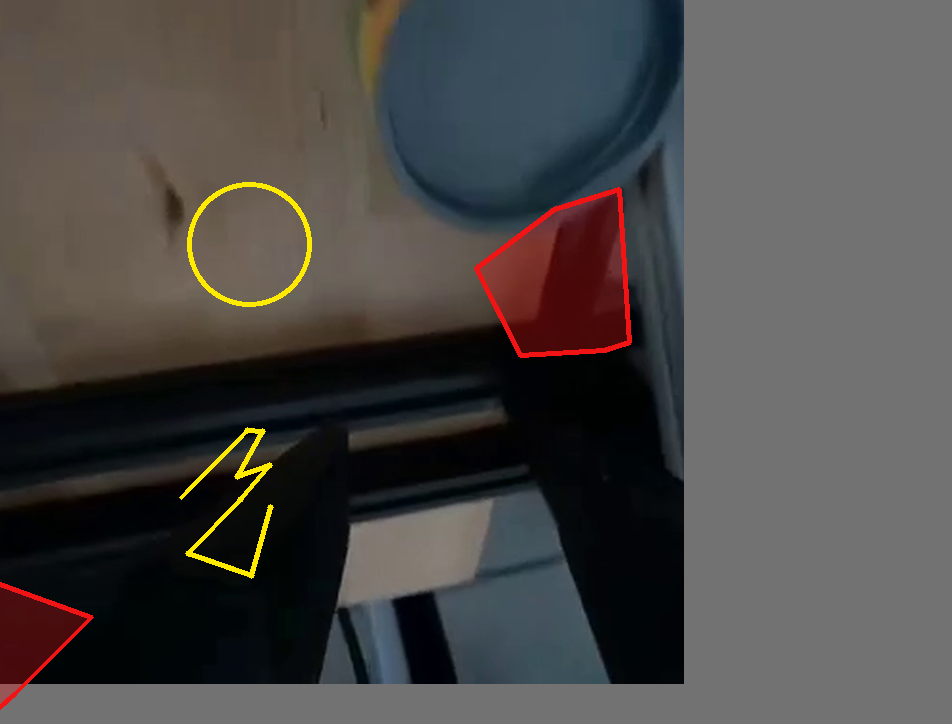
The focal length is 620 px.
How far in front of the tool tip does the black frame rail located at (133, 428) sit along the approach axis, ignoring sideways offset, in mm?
Roughly 80 millimetres.
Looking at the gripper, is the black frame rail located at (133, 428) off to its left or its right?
Left.
